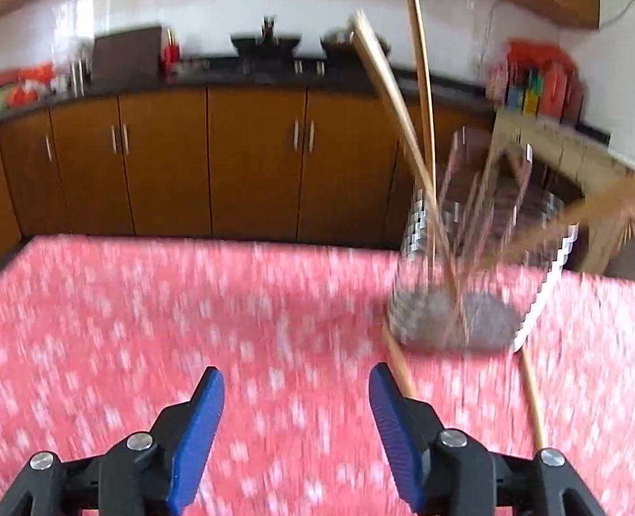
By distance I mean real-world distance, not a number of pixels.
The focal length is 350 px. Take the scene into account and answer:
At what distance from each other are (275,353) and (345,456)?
0.325 ft

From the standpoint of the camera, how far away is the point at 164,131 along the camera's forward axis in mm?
1212

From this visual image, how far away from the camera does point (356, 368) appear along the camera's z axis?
0.835 feet

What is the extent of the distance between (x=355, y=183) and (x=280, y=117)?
15.77 inches

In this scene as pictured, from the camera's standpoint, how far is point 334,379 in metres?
0.244

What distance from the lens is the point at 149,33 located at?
1376 mm

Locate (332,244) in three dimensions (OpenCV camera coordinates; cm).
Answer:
(6.7, -6.0, 155.4)

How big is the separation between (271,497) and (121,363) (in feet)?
0.501

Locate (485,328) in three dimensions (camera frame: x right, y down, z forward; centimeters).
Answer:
(15.5, 6.2, 28.9)

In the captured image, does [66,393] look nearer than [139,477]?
No

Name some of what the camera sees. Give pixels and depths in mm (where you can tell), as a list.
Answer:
- wire utensil holder (473, 269)
- wooden spatula (378, 71): 200 mm
- red flowered tablecloth (129, 341): 248 mm
- dark countertop (243, 73): 1235 mm

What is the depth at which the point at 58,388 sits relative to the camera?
194mm

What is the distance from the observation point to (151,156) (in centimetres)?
126.0

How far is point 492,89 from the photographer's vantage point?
1.596m

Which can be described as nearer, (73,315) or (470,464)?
(470,464)

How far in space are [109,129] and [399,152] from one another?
1.177 meters

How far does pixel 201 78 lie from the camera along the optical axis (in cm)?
115.2

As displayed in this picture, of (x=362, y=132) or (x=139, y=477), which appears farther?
(x=362, y=132)
